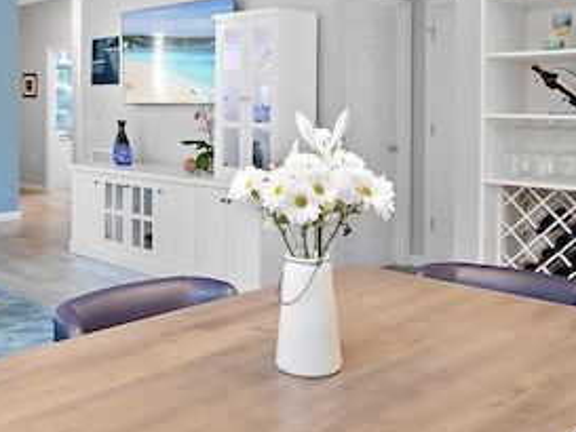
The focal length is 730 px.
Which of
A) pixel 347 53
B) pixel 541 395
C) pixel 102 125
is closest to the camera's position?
pixel 541 395

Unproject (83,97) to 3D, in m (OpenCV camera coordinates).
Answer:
(-1.93, -1.11, 6.56)

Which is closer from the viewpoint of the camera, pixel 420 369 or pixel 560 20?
pixel 420 369

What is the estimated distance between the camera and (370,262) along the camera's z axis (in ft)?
17.5

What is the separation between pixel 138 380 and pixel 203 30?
4.28 meters

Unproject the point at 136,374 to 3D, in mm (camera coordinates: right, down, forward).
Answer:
(-302, 308, 1434)

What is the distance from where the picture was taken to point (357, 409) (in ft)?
4.39

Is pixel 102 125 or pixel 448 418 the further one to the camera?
pixel 102 125

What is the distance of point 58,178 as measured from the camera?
959 centimetres

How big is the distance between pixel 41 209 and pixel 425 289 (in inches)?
265

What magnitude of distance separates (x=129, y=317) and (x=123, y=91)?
436 cm

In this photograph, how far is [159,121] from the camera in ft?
19.3

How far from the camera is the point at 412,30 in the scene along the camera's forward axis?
544 centimetres

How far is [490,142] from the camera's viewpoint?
12.4ft

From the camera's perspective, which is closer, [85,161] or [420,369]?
[420,369]

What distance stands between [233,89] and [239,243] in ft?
3.38

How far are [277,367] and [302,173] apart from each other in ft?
1.29

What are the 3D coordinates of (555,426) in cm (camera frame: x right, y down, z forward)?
(43, 34, 131)

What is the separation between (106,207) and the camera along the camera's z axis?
5.55m

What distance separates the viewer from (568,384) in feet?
4.97

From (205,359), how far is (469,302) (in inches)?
33.2

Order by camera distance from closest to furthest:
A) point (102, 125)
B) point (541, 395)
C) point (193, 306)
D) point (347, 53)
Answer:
point (541, 395), point (193, 306), point (347, 53), point (102, 125)

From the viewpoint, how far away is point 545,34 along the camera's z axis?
12.6 ft
